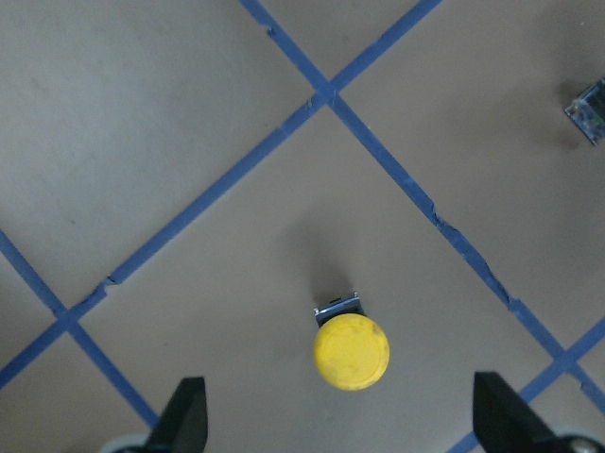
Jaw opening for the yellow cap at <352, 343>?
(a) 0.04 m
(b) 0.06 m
(a)
